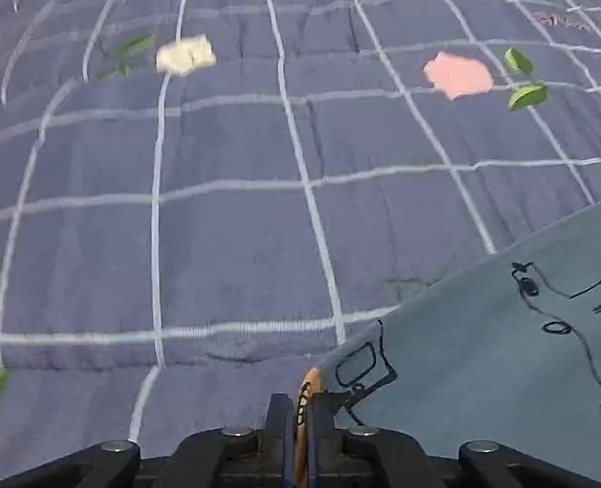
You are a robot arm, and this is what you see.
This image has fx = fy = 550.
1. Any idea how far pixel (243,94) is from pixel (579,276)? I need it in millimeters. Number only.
206
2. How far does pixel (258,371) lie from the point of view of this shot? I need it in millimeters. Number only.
190
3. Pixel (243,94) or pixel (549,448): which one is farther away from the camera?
pixel (243,94)
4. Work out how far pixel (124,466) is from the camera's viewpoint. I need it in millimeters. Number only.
85
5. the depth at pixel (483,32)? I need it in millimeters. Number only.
363
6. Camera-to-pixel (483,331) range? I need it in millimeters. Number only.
192
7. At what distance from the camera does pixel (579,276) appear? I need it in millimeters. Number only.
209
